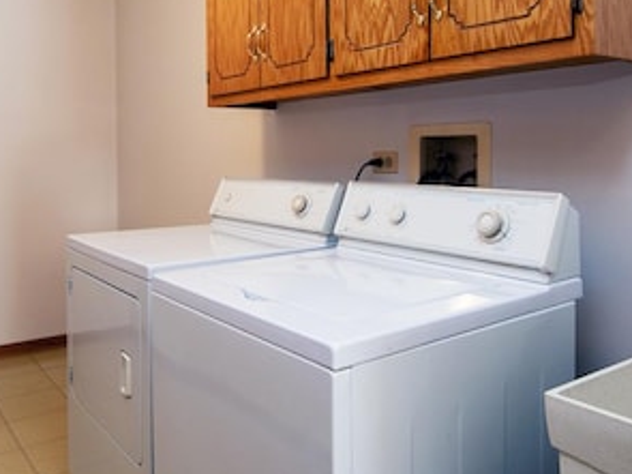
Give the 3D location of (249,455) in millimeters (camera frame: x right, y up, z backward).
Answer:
(-121, -385, -1151)

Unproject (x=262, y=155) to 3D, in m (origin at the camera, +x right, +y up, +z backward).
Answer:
(-0.24, 0.37, -2.63)

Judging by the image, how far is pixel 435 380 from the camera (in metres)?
1.07

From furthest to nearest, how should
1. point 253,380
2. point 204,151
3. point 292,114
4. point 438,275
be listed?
point 204,151 → point 292,114 → point 438,275 → point 253,380

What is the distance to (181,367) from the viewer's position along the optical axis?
1373 millimetres

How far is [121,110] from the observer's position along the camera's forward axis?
390 centimetres

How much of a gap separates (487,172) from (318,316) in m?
0.83

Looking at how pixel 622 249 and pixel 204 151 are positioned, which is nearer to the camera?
pixel 622 249

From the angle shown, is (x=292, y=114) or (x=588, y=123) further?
(x=292, y=114)

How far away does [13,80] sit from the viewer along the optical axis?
355cm

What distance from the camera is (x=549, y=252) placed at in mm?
1260

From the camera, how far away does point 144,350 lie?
1540 millimetres

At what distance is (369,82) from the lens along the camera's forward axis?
1566 mm

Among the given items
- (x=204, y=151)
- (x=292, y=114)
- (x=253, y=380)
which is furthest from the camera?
(x=204, y=151)

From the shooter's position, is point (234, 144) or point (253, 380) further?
point (234, 144)

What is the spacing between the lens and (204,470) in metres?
1.31

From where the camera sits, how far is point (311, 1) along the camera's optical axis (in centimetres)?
167

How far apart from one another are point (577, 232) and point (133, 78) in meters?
3.06

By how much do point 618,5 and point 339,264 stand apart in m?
0.87

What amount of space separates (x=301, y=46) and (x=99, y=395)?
1191 mm

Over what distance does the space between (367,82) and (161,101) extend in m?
2.12

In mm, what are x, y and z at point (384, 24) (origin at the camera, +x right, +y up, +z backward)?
(175, 544, -1472)

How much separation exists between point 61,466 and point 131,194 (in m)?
1.77
